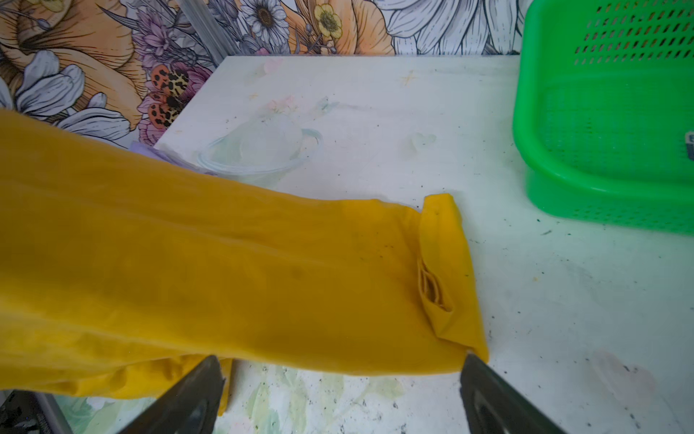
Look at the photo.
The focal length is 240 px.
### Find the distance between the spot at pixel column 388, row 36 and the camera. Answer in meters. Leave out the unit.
0.454

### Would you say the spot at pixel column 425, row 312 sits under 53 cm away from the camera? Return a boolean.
true

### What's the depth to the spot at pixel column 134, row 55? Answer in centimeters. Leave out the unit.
53.5

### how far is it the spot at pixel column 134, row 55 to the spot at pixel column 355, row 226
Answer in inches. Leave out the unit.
25.0

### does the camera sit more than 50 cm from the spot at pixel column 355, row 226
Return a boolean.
false

